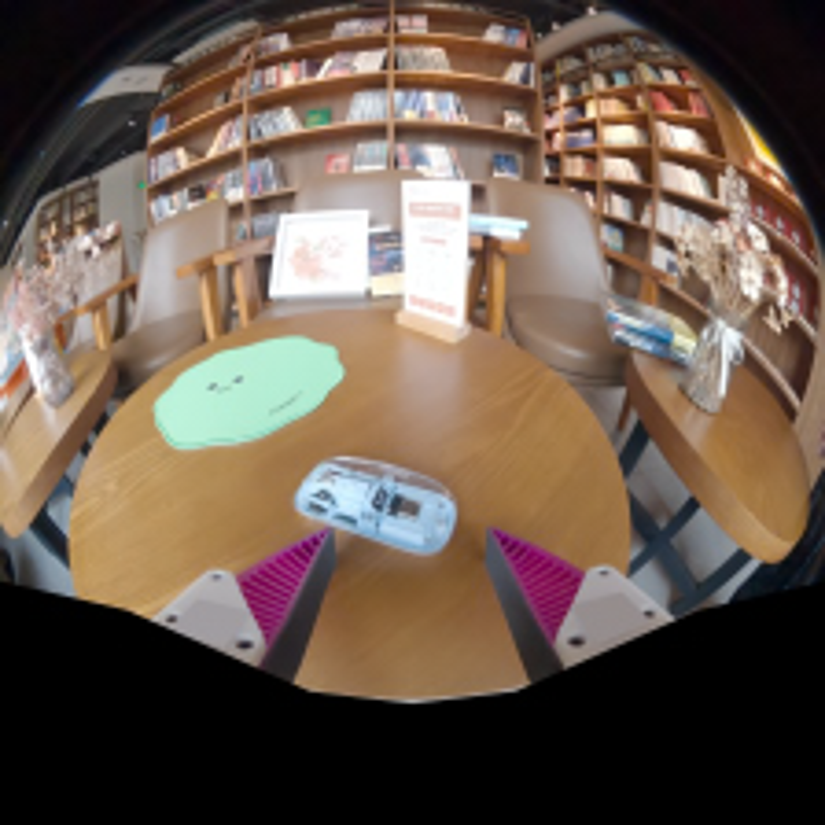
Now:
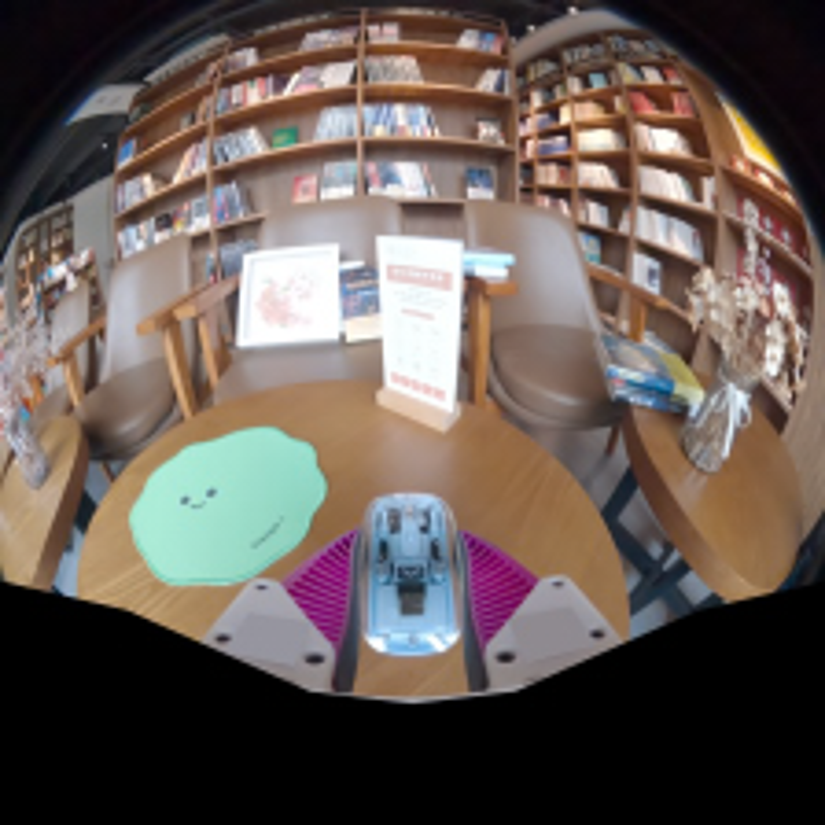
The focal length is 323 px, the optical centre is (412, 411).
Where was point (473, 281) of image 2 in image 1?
[488, 241]
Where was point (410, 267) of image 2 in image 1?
[429, 203]
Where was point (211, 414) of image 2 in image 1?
[243, 332]
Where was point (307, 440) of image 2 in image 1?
[331, 343]
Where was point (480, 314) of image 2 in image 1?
[495, 271]
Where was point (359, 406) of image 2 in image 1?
[379, 325]
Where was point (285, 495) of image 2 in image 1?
[306, 378]
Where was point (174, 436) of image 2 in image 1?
[207, 348]
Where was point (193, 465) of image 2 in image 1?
[224, 364]
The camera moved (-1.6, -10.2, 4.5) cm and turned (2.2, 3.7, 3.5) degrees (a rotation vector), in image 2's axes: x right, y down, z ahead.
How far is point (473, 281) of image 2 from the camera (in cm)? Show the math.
Same point in image 1: (488, 241)
Lens distortion: too large to triangulate
Depth by eye ≈ 63.6 cm
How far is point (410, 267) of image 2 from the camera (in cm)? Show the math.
Same point in image 1: (429, 203)
Lens distortion: too large to triangulate
Depth by eye ≈ 31.8 cm
